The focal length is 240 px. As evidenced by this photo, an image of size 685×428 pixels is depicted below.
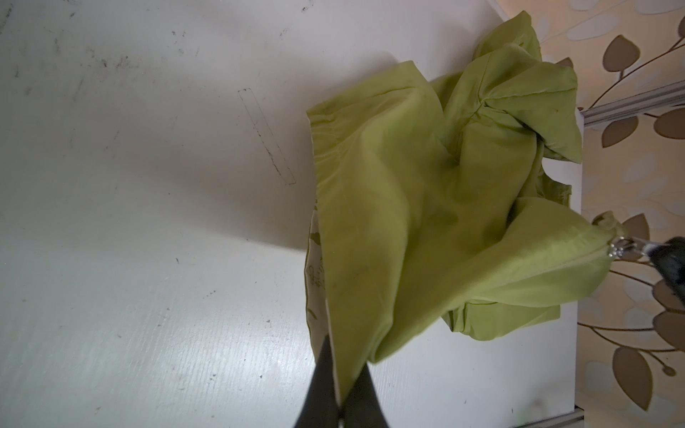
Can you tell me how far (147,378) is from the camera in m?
0.172

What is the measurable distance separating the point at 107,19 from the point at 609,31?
822 mm

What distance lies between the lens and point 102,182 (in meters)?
0.165

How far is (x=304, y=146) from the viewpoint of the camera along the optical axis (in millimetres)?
241

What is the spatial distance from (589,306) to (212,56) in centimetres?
93.7

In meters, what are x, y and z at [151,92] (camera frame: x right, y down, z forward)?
(-0.145, -0.087, 0.181)

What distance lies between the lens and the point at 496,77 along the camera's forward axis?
322 millimetres

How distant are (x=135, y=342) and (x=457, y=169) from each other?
36.0cm

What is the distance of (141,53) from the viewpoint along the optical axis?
18.0cm

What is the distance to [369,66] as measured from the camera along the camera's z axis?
0.953ft

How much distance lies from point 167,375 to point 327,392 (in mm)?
182

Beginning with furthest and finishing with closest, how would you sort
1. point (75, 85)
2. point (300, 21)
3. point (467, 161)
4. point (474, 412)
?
point (474, 412) > point (467, 161) > point (300, 21) > point (75, 85)

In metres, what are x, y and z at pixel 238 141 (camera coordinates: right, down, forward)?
(-0.092, -0.060, 0.210)

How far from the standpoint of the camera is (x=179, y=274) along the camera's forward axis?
18.4 centimetres

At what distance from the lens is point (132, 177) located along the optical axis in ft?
0.567

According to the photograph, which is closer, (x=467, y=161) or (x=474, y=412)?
(x=467, y=161)

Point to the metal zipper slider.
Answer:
[617,250]
